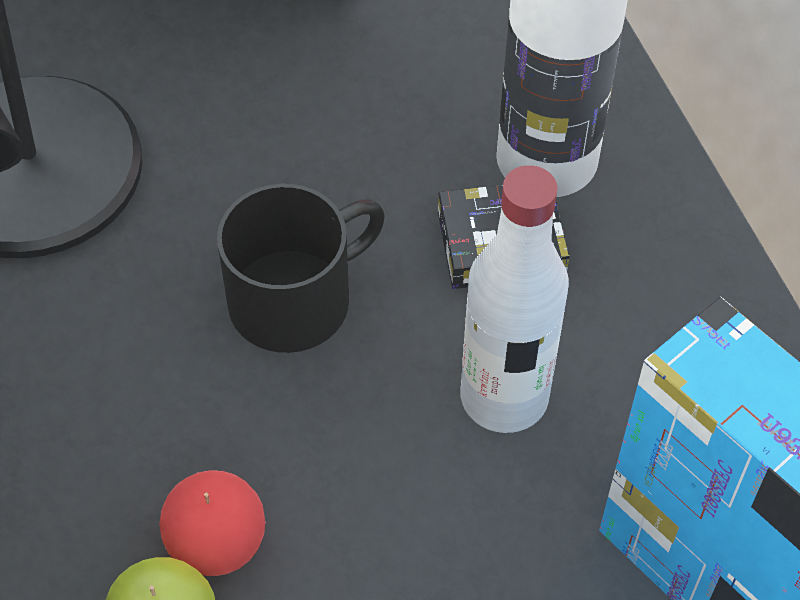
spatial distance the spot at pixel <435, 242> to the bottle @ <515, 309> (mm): 215
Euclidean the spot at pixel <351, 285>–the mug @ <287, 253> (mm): 52
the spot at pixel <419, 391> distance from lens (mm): 1059
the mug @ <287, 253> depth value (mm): 1115
